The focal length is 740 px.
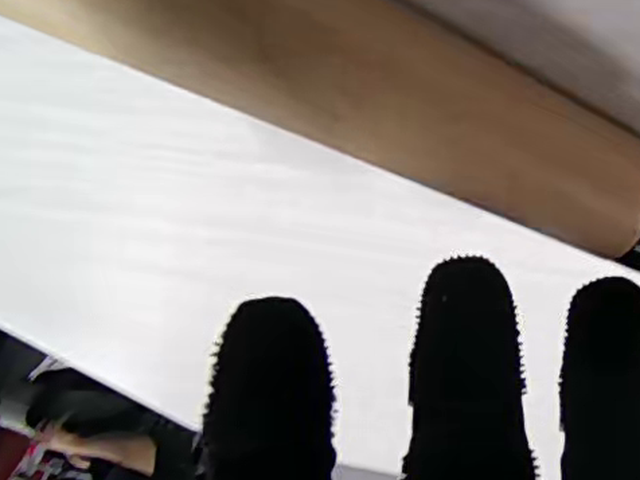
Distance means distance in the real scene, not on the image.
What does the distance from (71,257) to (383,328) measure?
10.7cm

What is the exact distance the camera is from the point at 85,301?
31.1cm

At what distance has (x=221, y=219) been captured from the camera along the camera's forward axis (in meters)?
0.21

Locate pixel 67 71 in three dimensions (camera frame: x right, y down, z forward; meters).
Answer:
(-0.050, -0.034, 0.171)

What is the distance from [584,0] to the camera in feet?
0.37

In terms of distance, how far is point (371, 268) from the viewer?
0.698 feet

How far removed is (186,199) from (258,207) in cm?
2.0

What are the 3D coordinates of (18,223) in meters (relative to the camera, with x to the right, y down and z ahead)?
(-0.092, -0.004, 0.256)

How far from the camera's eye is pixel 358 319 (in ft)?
0.81

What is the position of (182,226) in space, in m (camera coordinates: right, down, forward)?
(-0.038, -0.003, 0.225)

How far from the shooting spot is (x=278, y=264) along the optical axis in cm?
22.9

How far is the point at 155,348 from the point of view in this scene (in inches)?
13.64

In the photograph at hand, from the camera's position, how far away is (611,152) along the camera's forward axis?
0.13m

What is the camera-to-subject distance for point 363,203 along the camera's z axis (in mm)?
182
